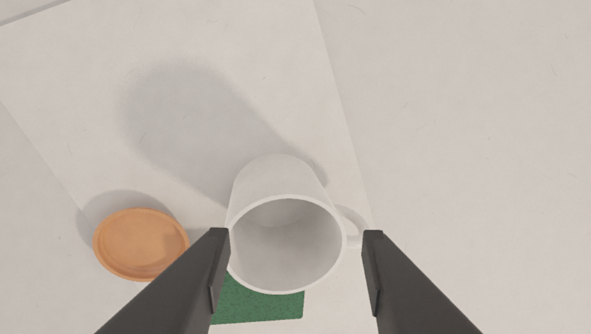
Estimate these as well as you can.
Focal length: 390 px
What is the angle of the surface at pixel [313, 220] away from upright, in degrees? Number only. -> 6
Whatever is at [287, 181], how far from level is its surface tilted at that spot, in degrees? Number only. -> 85
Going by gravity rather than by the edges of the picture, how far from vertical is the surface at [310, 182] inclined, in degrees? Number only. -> 5
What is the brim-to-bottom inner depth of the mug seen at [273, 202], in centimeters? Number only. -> 7.5
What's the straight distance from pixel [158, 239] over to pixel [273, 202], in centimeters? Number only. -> 11.1
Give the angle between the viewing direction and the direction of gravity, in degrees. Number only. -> 29
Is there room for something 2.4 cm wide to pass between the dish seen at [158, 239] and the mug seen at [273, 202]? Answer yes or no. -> yes
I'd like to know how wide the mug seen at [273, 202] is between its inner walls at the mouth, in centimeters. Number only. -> 8.6
